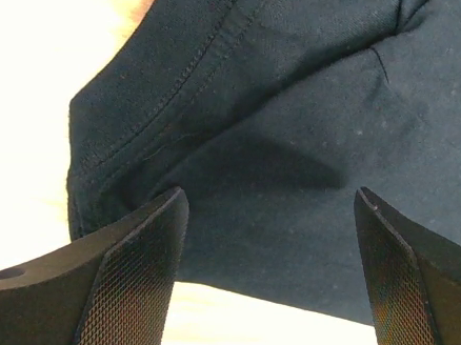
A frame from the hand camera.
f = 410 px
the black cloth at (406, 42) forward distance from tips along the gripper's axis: 1.3 inches.
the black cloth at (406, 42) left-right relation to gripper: Right.
